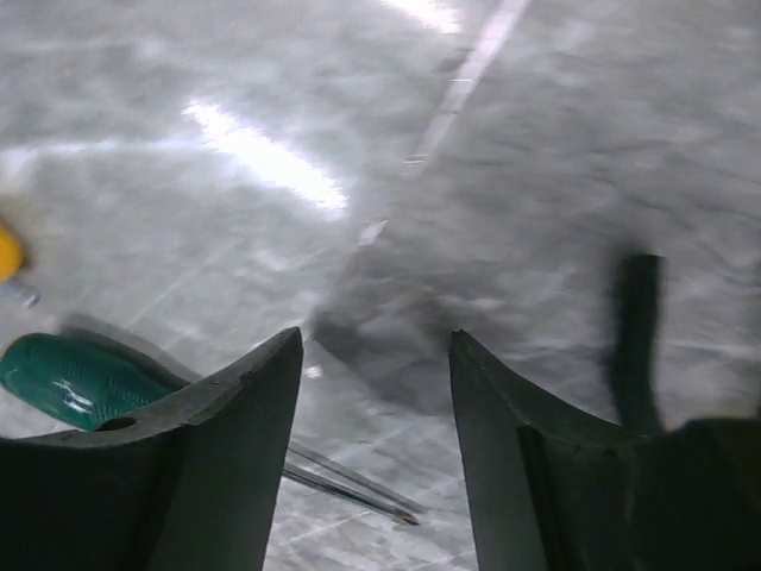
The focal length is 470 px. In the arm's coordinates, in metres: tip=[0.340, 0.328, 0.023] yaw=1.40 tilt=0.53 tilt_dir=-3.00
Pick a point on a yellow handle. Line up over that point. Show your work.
Yellow handle: at (12, 255)
Where the gripper would land: (377, 332)
Error right in the image ~ -0.129 m
Error up in the image ~ 0.022 m
Image right, in the arm's axes = (cos(yaw), sin(yaw)) = (cos(1.40), sin(1.40)) = (0.170, 0.985)
Image up, in the arm's axes = (-sin(yaw), cos(yaw)) = (-0.985, 0.170)
Move = error right * image right + error up * image up = -0.129 * (0.170, 0.985) + 0.022 * (-0.985, 0.170) = (-0.044, -0.123) m
Target = tip + move = (0.340, 0.328) + (-0.044, -0.123) = (0.296, 0.205) m
Distance to move = sqrt((-0.044)**2 + (-0.123)**2) = 0.131 m
Lined up before the move (within 0.02 m)? 0.131 >= 0.02, so no
